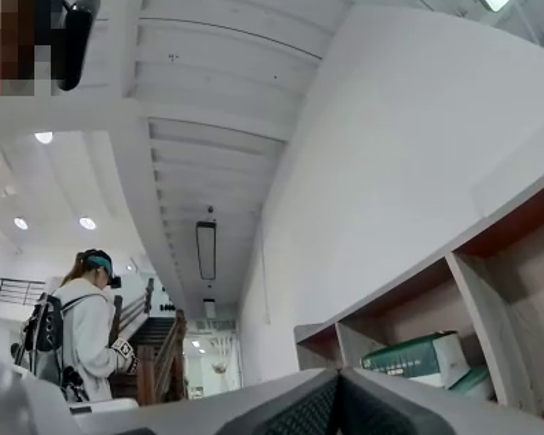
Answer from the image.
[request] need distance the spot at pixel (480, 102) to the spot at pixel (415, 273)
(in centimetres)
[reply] 37.9 cm
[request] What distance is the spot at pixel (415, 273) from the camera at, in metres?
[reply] 0.231 m
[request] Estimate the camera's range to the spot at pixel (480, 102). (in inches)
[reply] 10.5 in
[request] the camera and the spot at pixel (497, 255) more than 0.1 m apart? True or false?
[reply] true
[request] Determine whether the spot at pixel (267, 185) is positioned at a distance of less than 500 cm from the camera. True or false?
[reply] true
